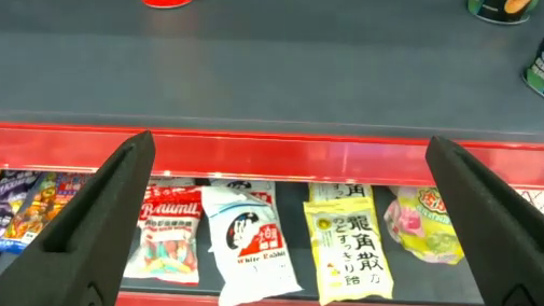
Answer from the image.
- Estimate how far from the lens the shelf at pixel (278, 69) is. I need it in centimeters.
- 30.9cm.
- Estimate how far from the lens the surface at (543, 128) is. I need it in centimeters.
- 27.0cm.
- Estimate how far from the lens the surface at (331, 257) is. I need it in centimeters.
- 55.9cm.
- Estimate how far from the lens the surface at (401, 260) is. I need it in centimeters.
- 58.3cm.
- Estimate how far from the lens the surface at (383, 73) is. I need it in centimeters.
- 30.9cm.
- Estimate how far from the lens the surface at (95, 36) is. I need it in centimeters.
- 34.0cm.
